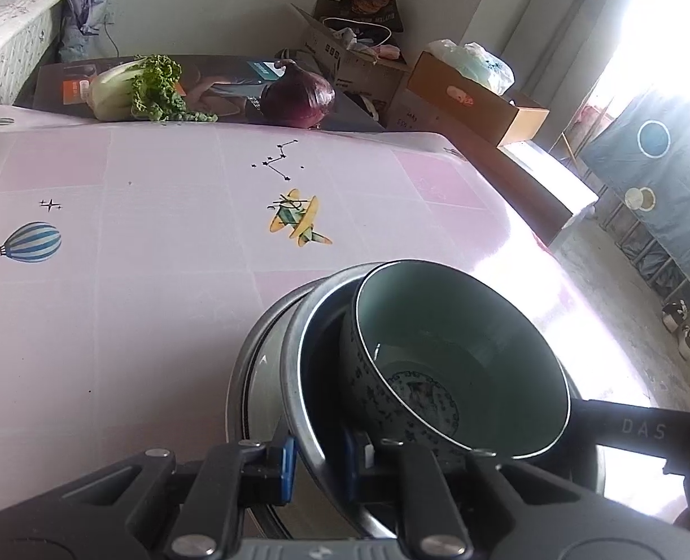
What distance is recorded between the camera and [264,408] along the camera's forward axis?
0.145m

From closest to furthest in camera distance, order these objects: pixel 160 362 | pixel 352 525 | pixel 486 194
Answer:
pixel 352 525 < pixel 160 362 < pixel 486 194

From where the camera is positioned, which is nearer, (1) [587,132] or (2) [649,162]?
(2) [649,162]

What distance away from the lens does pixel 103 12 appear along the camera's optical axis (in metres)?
0.976

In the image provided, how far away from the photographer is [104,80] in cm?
40.5

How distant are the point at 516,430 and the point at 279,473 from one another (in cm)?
13.5

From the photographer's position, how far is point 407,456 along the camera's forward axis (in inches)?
3.55

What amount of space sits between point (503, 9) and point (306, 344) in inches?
63.51

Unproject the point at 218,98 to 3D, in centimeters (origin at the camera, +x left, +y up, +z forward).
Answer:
(18.7, 28.1, 58.0)

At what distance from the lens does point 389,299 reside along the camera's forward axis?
204mm

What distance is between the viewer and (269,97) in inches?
20.60

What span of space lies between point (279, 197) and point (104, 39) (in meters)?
1.570

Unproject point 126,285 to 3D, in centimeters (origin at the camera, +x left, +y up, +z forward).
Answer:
(13.3, -0.1, 23.3)

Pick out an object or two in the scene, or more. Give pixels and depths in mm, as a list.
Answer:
- red cabbage (298, 98): 516 mm
- steel bowl (301, 369): 149 mm
- pale green ceramic bowl (457, 358): 214 mm
- pink patterned tablecloth (118, 301): 223 mm
- steel plate (248, 369): 160 mm
- lettuce (140, 87): 411 mm

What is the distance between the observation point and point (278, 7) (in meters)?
1.498

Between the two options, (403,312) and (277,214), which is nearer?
(403,312)

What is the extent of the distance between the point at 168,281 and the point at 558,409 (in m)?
0.230

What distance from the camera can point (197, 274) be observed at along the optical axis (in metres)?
0.259
